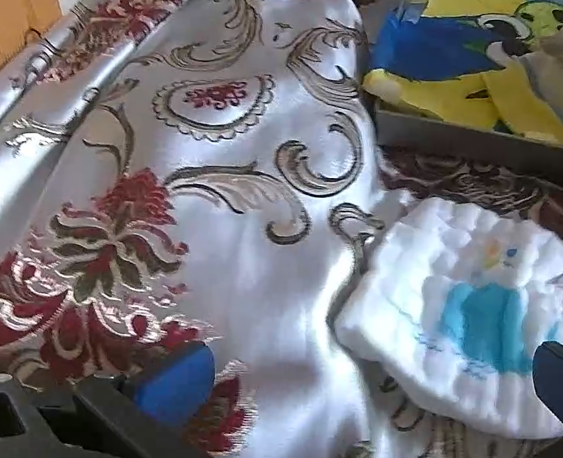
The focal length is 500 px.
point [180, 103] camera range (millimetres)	260
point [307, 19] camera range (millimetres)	355
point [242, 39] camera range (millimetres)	339
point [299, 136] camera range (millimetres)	276
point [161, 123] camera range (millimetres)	243
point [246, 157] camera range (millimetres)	254
